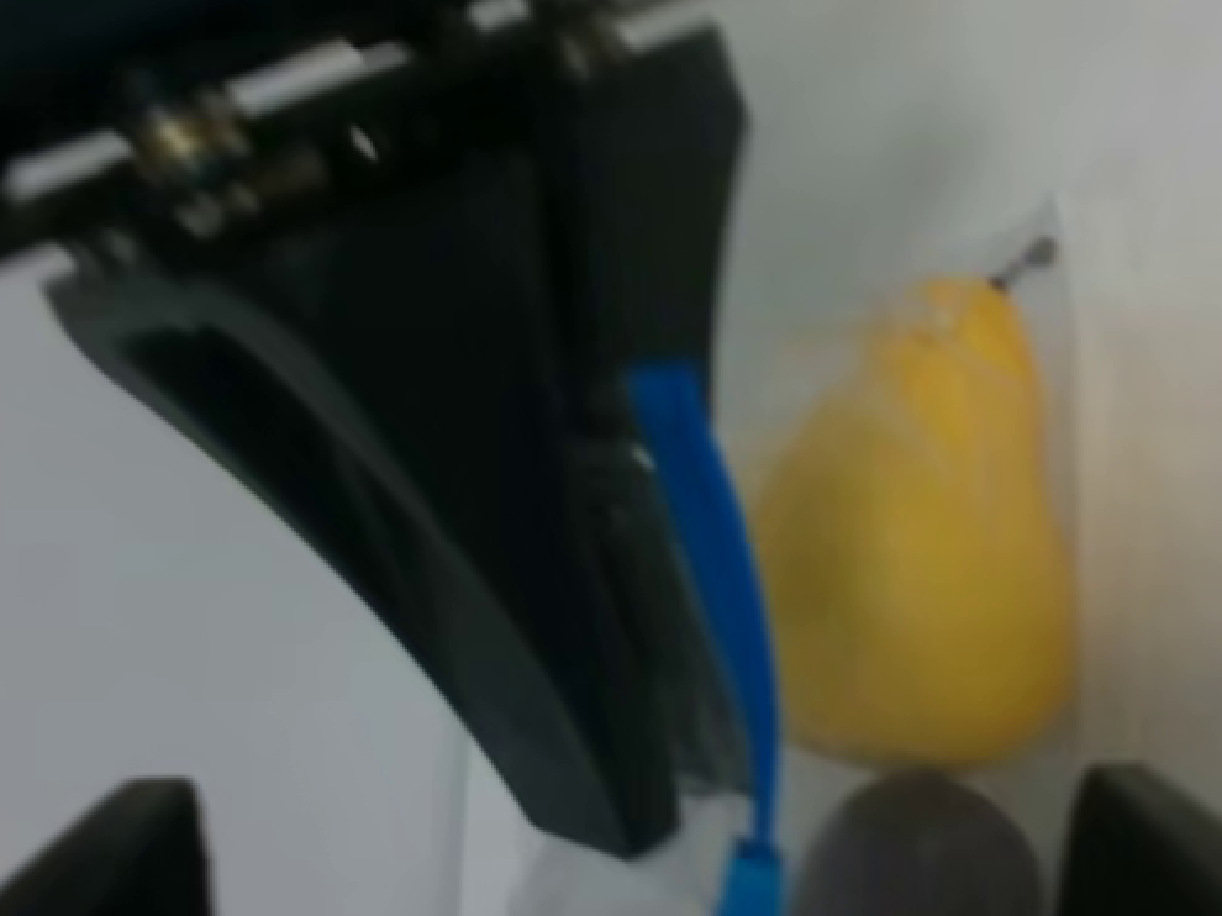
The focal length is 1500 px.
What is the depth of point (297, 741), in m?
0.40
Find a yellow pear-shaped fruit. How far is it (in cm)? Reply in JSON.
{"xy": [919, 554], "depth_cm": 24.1}
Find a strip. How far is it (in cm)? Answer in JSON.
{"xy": [714, 601], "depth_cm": 12.9}
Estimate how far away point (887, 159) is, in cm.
32.1
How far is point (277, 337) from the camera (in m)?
0.11
